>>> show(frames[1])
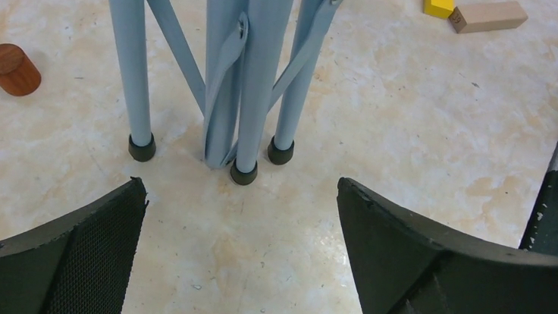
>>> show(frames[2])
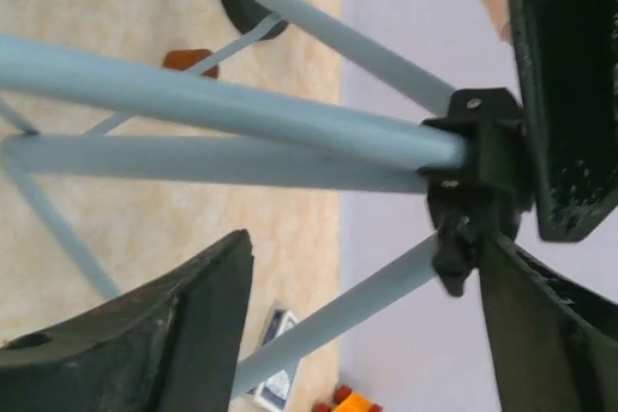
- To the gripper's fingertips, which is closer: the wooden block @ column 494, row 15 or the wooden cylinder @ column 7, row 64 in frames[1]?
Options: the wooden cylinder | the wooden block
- the wooden cylinder
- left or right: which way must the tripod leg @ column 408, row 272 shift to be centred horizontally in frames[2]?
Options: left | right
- left
